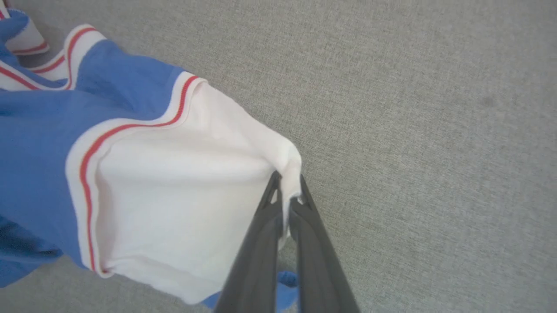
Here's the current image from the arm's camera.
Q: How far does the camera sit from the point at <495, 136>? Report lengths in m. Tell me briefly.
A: Somewhere near 0.141 m.
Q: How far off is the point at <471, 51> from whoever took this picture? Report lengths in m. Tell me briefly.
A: It's roughly 0.149 m from the lens.
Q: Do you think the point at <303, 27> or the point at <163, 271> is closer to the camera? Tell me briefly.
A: The closer one is the point at <163, 271>.
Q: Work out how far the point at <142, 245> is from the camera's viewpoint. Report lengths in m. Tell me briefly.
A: 0.116 m or so.
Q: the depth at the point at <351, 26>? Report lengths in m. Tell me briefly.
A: Maybe 0.155 m.
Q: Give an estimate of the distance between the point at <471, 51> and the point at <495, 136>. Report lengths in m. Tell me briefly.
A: Around 0.063 m.
